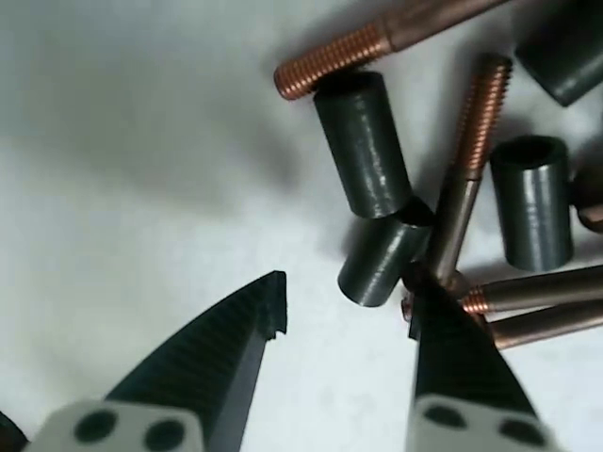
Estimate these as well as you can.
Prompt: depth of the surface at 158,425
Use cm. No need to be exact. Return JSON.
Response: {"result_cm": 7}

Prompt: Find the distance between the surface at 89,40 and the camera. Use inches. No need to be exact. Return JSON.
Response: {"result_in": 4}

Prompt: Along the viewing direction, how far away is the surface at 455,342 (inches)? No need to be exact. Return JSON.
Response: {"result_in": 4}

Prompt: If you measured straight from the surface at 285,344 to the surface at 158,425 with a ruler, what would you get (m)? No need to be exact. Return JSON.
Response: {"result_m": 0.10}

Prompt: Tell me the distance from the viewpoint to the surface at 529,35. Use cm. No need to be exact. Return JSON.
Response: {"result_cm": 10}

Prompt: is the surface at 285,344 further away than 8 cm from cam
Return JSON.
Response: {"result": true}

